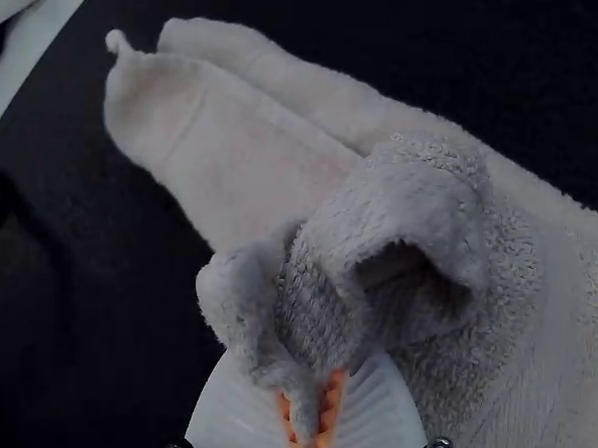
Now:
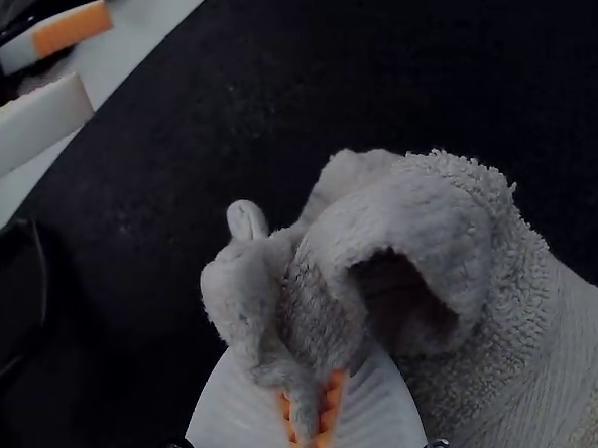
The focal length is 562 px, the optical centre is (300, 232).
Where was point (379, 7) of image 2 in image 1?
out of view
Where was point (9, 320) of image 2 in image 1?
out of view
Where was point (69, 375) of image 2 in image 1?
[15, 260]
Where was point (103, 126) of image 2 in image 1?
[31, 88]
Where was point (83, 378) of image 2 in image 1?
[25, 255]
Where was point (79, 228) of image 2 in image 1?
[18, 158]
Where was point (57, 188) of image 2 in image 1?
[0, 142]
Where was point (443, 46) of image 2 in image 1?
out of view
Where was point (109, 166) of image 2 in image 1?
[37, 110]
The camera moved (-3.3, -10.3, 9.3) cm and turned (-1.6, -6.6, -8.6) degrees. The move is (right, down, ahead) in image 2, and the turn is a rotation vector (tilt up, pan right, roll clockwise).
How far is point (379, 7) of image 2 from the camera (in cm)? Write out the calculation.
Match in image 1: out of view, so can't triangulate
Depth by eye ~ 26.0 cm
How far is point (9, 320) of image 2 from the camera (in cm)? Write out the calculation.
Match in image 1: out of view, so can't triangulate
Depth by eye ~ 36.2 cm
